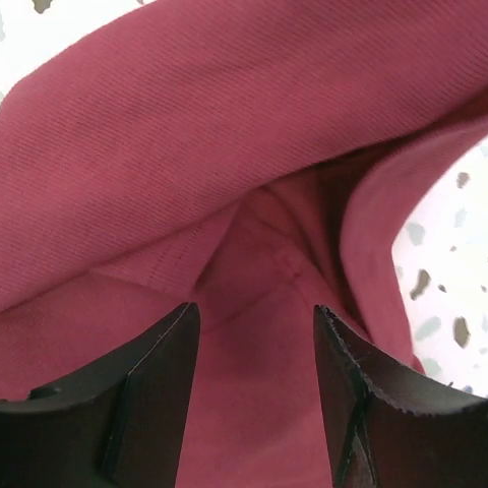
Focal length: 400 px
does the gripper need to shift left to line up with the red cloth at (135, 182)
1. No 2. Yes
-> 2. Yes
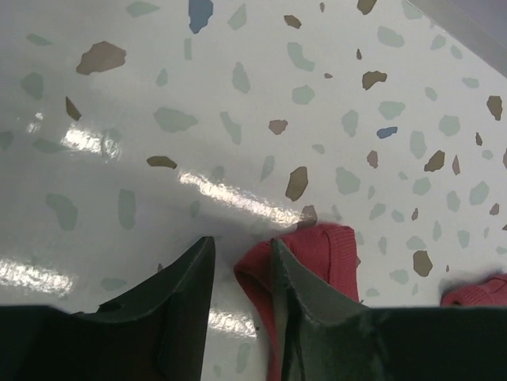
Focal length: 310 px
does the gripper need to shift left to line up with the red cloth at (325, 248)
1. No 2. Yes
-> 1. No
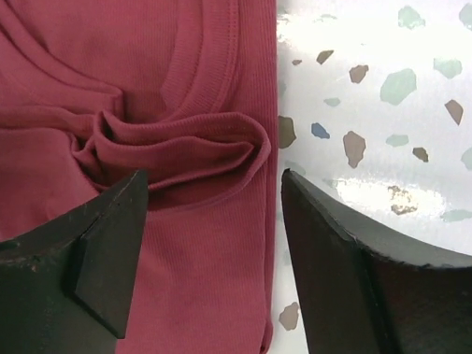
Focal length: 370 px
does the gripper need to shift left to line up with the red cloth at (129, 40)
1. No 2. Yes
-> 2. Yes
